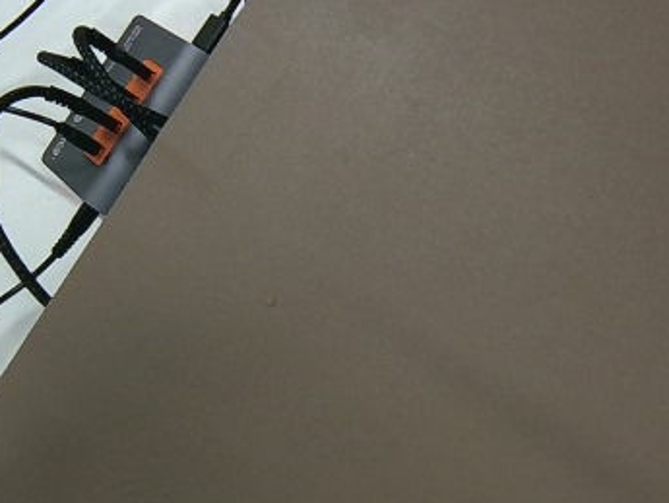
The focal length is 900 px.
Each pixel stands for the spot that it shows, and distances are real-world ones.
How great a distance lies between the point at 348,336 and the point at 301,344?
0.057 feet

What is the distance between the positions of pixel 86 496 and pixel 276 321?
0.098 meters

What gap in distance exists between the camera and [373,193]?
0.322 m

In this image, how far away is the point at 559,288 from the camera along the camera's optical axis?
296 mm

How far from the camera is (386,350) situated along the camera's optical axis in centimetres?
30.9

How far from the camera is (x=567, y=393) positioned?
288mm

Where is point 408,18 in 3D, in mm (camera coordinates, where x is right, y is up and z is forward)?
(27, 85, 331)

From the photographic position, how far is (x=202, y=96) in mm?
350

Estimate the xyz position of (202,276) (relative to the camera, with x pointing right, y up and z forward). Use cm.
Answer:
(-4.9, -0.9, 33.5)

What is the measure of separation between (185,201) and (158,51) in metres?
0.137

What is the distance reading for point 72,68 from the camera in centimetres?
41.2

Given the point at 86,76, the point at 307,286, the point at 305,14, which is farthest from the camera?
the point at 86,76

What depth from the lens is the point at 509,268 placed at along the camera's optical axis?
11.88 inches

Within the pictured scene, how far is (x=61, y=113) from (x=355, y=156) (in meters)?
0.227

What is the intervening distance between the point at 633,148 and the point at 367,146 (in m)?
0.091

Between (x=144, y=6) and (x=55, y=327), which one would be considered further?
(x=144, y=6)

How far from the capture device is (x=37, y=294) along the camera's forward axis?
37.6 cm

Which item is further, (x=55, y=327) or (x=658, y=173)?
(x=55, y=327)

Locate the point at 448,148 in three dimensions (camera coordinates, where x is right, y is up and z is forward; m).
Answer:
(0.040, 0.036, 0.317)

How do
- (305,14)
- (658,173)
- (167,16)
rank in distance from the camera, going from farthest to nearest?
1. (167,16)
2. (305,14)
3. (658,173)

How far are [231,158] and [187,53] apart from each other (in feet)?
0.395

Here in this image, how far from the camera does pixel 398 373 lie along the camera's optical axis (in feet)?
1.004
